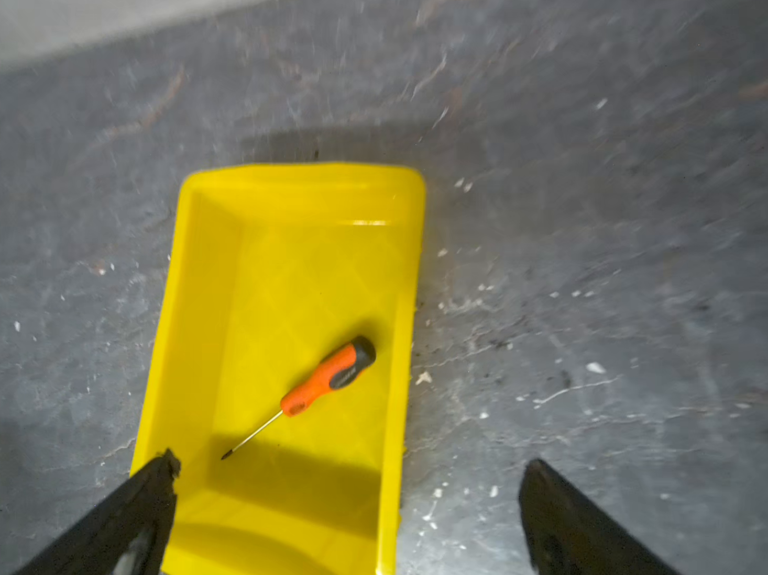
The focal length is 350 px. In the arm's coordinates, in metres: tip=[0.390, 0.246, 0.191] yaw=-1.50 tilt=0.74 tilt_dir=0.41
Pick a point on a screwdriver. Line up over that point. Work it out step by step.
Screwdriver: at (324, 383)
Spot straight below the gripper: (408, 410)
Error right in the image ≈ -0.068 m
Error up in the image ≈ 0.010 m
Image right, in the arm's axes = (cos(yaw), sin(yaw)) = (cos(-1.50), sin(-1.50)) = (0.071, -0.997)
Image up, in the arm's axes = (-sin(yaw), cos(yaw)) = (0.997, 0.071)
Move = error right × image right + error up × image up = -0.068 × (0.071, -0.997) + 0.010 × (0.997, 0.071) = (0.005, 0.069) m
New position = tip + move = (0.390, 0.246) + (0.005, 0.069) = (0.395, 0.315) m
Length of the move = √(0.005² + 0.069²) = 0.069 m
Lined up before the move (within 0.02 m)? 0.069 ≥ 0.02, so no
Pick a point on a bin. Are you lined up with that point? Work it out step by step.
Bin: at (302, 176)
Spot straight below the gripper: (408, 410)
Error right in the image ≈ -0.066 m
Error up in the image ≈ 0.140 m
Image right, in the arm's axes = (cos(yaw), sin(yaw)) = (cos(-1.50), sin(-1.50)) = (0.071, -0.997)
Image up, in the arm's axes = (-sin(yaw), cos(yaw)) = (0.997, 0.071)
Move = error right × image right + error up × image up = -0.066 × (0.071, -0.997) + 0.140 × (0.997, 0.071) = (0.135, 0.076) m
New position = tip + move = (0.390, 0.246) + (0.135, 0.076) = (0.525, 0.322) m
Length of the move = √(0.135² + 0.076²) = 0.155 m
Lined up (within 0.02 m)? 0.155 ≥ 0.02, so no
